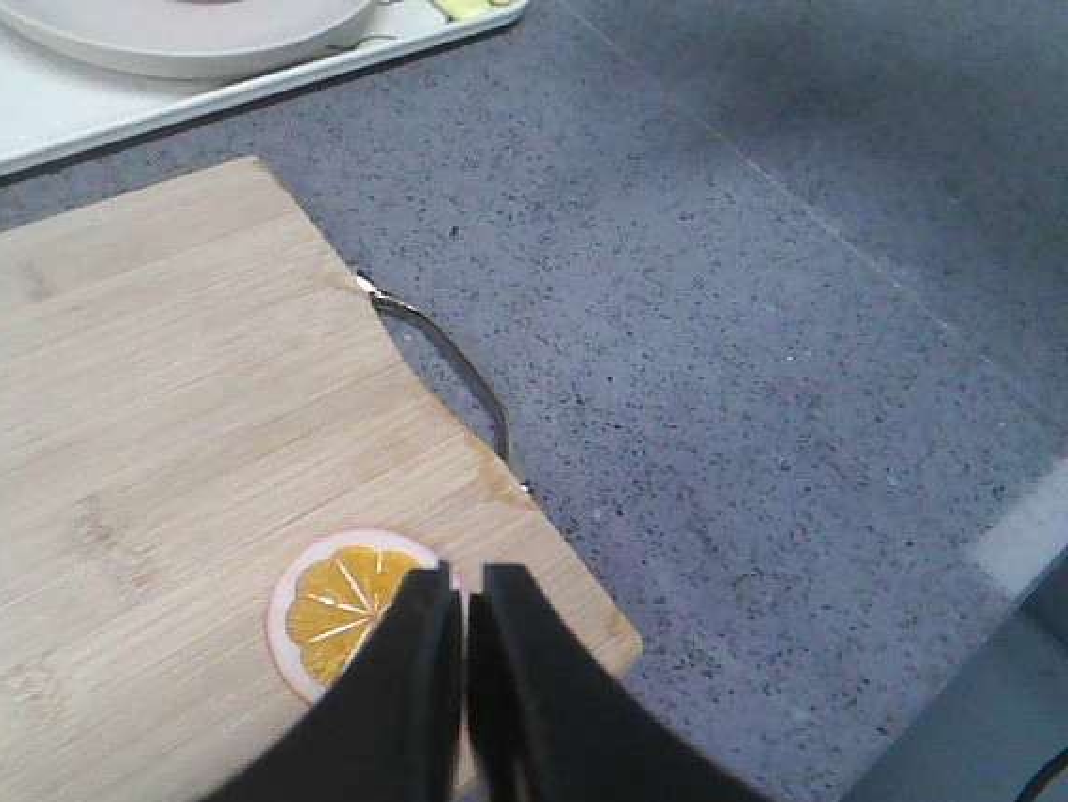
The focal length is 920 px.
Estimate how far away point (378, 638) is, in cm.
10.1
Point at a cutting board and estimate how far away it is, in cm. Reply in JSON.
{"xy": [138, 395], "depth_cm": 29.8}
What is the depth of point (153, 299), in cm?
32.1
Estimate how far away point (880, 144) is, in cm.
46.6
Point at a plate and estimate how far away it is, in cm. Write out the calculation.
Location: (76, 33)
Opposite edges: (31, 39), (355, 39)
Apparent size = 355 - 31 = 324 px
Actual size ≈ 13.9 cm
Depth = focal length * actual size / apparent size = 920 * 13.9 / 324 = 39.5 cm
